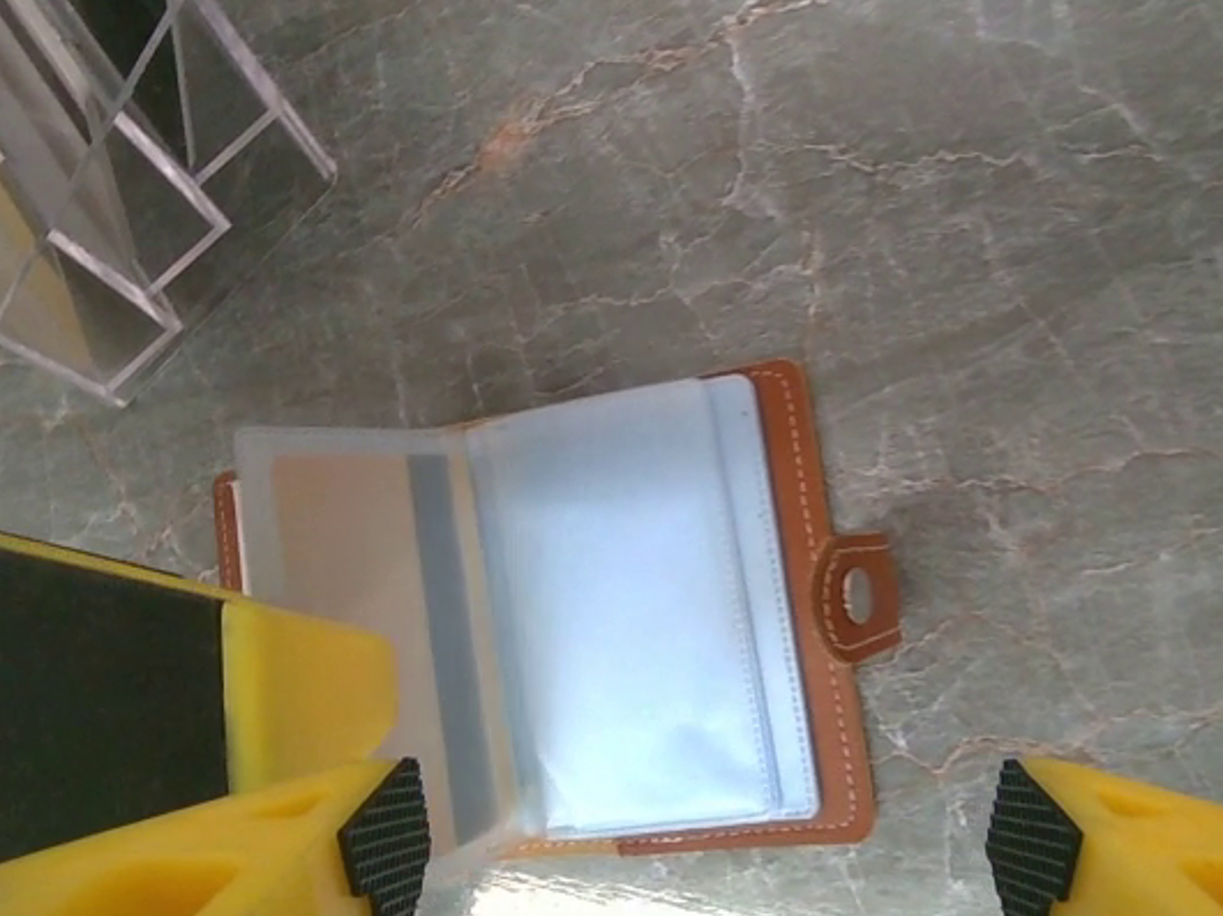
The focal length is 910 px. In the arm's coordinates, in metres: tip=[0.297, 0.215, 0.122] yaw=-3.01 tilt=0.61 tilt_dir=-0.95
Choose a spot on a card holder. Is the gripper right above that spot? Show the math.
Card holder: at (649, 607)
Where the gripper would land: (857, 661)
Offset right in the image ~ -0.044 m
Offset up in the image ~ 0.011 m
Image right, in the arm's axes = (cos(yaw), sin(yaw)) = (cos(-3.01), sin(-3.01)) = (-0.991, -0.131)
Image up, in the arm's axes = (-sin(yaw), cos(yaw)) = (0.131, -0.991)
Move = offset right * image right + offset up * image up = -0.044 * (-0.991, -0.131) + 0.011 * (0.131, -0.991) = (0.045, -0.005) m
New position = tip + move = (0.297, 0.215) + (0.045, -0.005) = (0.342, 0.210) m
Distance to move = sqrt(0.045**2 + (-0.005)**2) = 0.045 m
Lined up (within 0.02 m)? 0.045 >= 0.02, so no
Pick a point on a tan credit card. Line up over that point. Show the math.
Tan credit card: at (349, 584)
Where the gripper would land: (857, 661)
Offset right in the image ~ -0.090 m
Offset up in the image ~ 0.018 m
Image right, in the arm's axes = (cos(yaw), sin(yaw)) = (cos(-3.01), sin(-3.01)) = (-0.991, -0.131)
Image up, in the arm's axes = (-sin(yaw), cos(yaw)) = (0.131, -0.991)
Move = offset right * image right + offset up * image up = -0.090 * (-0.991, -0.131) + 0.018 * (0.131, -0.991) = (0.092, -0.006) m
New position = tip + move = (0.297, 0.215) + (0.092, -0.006) = (0.389, 0.209) m
Distance to move = sqrt(0.092**2 + (-0.006)**2) = 0.092 m
Lined up before moving (within 0.02 m)? 0.092 >= 0.02, so no
